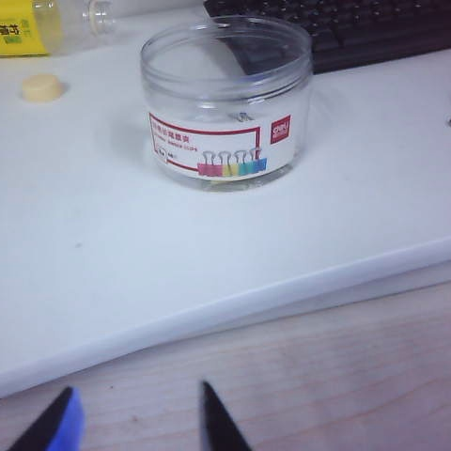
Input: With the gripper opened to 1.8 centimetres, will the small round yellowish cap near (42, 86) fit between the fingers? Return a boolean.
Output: False
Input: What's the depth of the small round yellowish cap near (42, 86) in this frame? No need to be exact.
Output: The depth is 37 centimetres.
